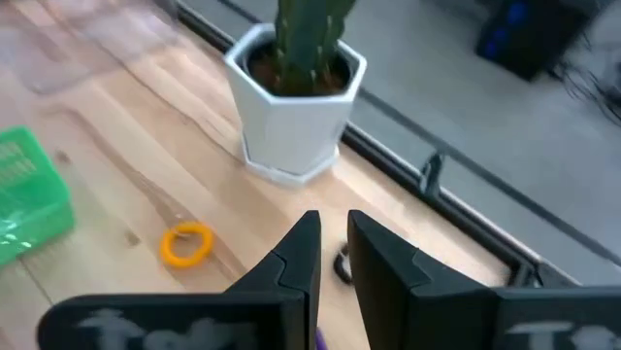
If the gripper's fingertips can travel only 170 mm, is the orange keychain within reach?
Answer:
nope
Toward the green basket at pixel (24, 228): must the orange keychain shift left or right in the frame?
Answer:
left
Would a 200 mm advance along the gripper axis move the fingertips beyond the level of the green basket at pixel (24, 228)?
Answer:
yep
